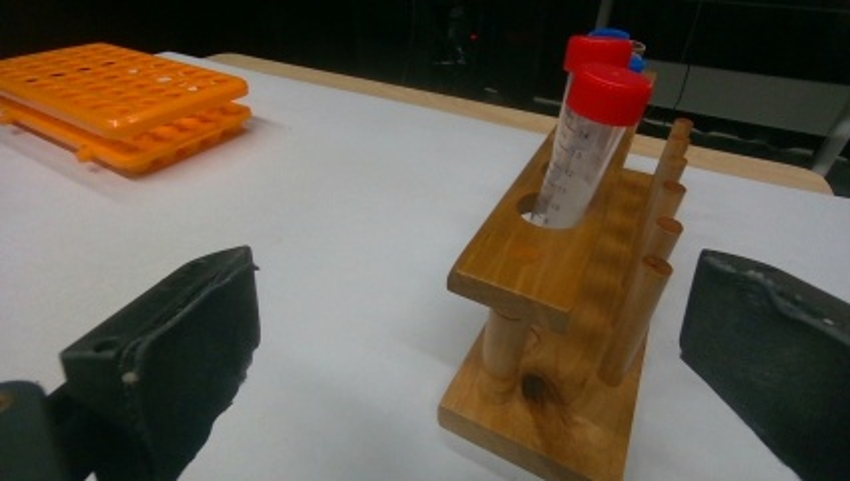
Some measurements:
1. Would panning the wrist camera slightly left bring the orange rack @ column 133, row 107 nearer the image centre?
Yes.
2. Would pulling the wooden test-tube rack @ column 568, row 283 to the right bring it closer to the centre of the photo?
No.
3. The orange rack @ column 133, row 107 would end up on which side, left or right, if the picture were turned through 180°?
Right.
